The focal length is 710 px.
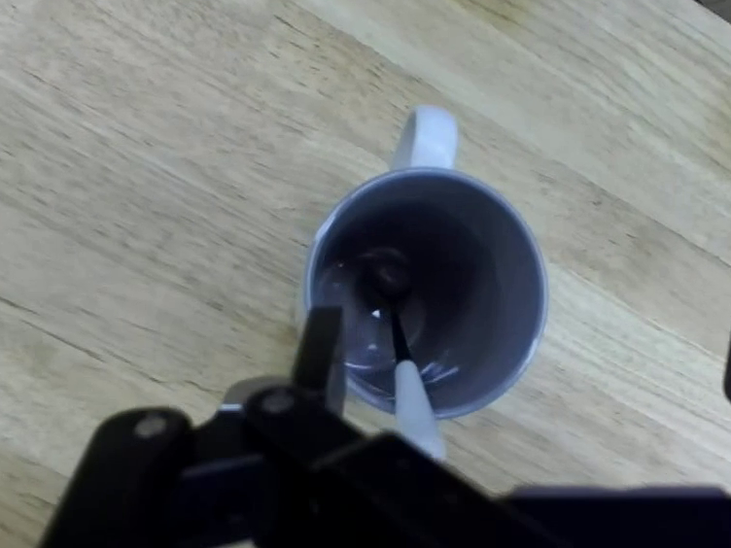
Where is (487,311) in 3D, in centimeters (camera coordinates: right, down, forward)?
(4.9, 1.5, 28.3)

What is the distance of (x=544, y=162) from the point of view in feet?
1.275

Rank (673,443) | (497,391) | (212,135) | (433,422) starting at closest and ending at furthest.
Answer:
(433,422) < (497,391) < (212,135) < (673,443)

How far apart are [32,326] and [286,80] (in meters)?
0.169

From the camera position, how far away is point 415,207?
27.8cm

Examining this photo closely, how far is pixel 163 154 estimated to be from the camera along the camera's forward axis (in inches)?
13.88

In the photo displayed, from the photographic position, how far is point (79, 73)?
35.0 centimetres

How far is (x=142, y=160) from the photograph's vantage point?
0.350 metres

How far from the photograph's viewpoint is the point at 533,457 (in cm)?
36.9

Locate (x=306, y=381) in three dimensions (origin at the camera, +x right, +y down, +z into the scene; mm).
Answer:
(-10, 19, 126)

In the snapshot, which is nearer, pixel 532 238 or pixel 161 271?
pixel 532 238

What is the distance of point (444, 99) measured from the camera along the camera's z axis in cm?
38.2

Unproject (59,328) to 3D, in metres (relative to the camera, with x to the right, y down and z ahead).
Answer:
(-0.139, 0.025, 0.336)

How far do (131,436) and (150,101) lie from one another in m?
0.280

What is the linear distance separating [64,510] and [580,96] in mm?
368

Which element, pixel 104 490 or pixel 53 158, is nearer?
pixel 104 490

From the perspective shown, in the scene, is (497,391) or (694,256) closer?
(497,391)

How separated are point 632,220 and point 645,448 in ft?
0.412

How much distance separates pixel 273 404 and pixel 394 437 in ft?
0.080

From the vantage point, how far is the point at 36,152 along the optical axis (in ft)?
1.123

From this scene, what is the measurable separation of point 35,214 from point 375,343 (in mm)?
169

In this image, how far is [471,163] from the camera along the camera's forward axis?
14.98 inches

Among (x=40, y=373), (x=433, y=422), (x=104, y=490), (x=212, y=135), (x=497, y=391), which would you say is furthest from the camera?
(x=212, y=135)
